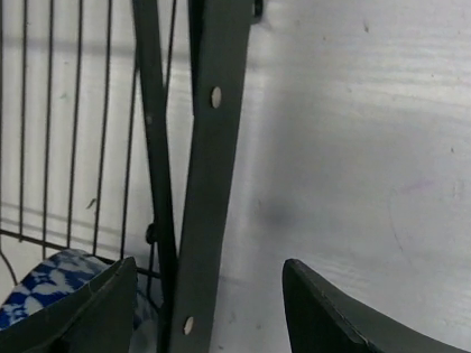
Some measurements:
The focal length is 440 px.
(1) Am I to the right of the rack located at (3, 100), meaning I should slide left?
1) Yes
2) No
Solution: 1
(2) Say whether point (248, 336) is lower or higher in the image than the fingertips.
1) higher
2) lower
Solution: 2
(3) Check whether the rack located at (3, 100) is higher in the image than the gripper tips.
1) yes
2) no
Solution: 1
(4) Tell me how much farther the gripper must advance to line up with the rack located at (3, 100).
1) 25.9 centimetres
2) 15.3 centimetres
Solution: 2
